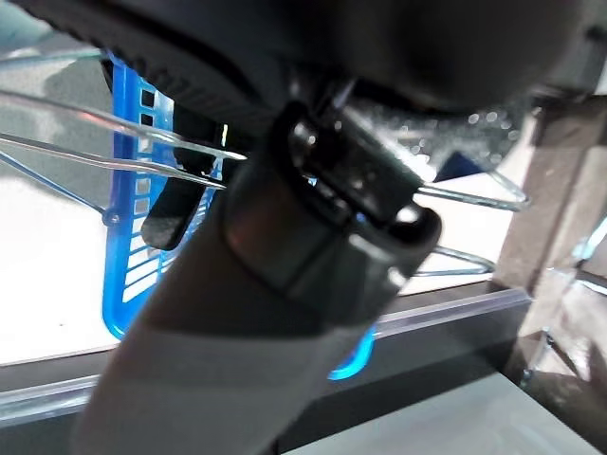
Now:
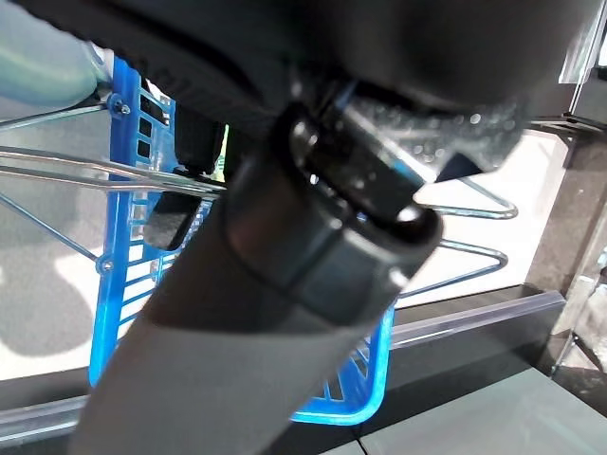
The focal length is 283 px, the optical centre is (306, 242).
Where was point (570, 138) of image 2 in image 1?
[538, 109]
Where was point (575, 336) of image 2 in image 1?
[548, 338]
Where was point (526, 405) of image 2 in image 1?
[481, 416]
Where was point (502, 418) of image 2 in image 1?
[447, 431]
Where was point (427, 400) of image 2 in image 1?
[360, 408]
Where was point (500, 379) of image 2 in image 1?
[456, 385]
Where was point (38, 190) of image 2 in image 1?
out of view
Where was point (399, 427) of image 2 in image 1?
[323, 439]
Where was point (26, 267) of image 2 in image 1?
out of view
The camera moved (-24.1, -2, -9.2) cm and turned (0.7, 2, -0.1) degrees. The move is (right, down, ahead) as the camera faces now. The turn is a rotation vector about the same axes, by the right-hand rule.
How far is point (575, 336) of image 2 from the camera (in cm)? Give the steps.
In image 1: (548, 338)
Lens distortion: small
With the camera's turn undone = (548, 338) rotated by (-0.7, -2, 0.1) degrees = (532, 339)
Shift in x = 532 - 575 = -43 px
Pixels from centre = 532 - 306 = 226 px
Depth = (focal length · move right - pixels from centre · move ahead) / shift = (283 · (-24.1) - 226 · (-9.2)) / (-43) = (-6820.3 - (-2079.2)) / (-43) = -4741.1 / (-43) = 110.3 cm
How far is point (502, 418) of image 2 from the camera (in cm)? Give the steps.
In image 1: (447, 431)
Lens distortion: small
With the camera's turn undone = (447, 431) rotated by (-0.7, -2, 0.1) degrees = (436, 433)
Shift in x = 436 - 502 = -66 px
Pixels from centre = 436 - 306 = 130 px
Depth = (focal length · move right - pixels from centre · move ahead) / shift = (283 · (-24.1) - 130 · (-9.2)) / (-66) = (-6820.3 - (-1196)) / (-66) = -5624.3 / (-66) = 85.2 cm
